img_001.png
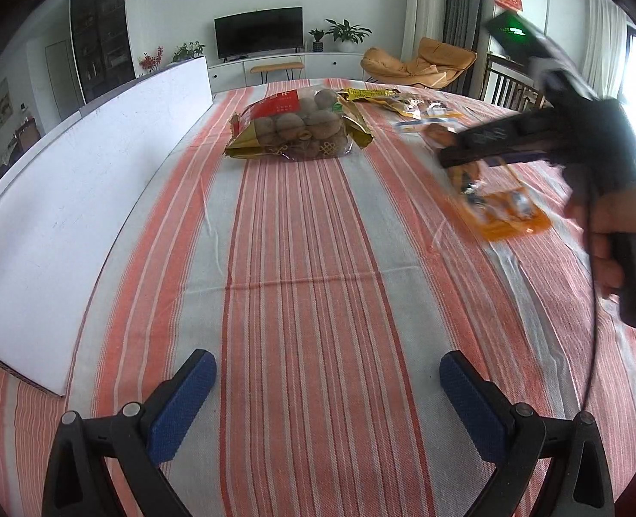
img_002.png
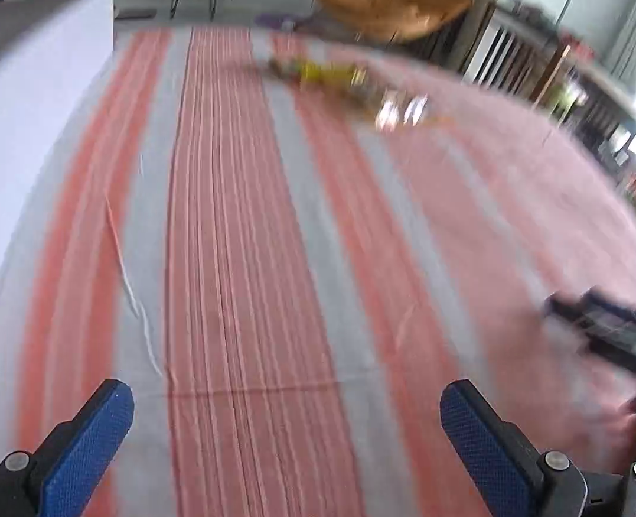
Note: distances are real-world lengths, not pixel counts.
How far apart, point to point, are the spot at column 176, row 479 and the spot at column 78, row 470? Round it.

The distance is about 0.08 metres.

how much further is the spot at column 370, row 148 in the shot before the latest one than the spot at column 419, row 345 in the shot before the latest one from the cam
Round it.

Estimated 0.13 metres.

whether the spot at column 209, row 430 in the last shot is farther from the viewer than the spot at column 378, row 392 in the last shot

no

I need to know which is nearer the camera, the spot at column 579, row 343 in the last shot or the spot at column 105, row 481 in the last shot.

Should be the spot at column 105, row 481 in the last shot.

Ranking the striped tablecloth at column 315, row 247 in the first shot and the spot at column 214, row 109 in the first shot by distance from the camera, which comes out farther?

The spot at column 214, row 109 in the first shot is more distant.

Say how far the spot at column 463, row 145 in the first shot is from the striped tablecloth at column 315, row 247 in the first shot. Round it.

They're about 0.13 metres apart.

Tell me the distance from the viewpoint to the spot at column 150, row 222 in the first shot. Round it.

It's roughly 0.19 metres from the lens.

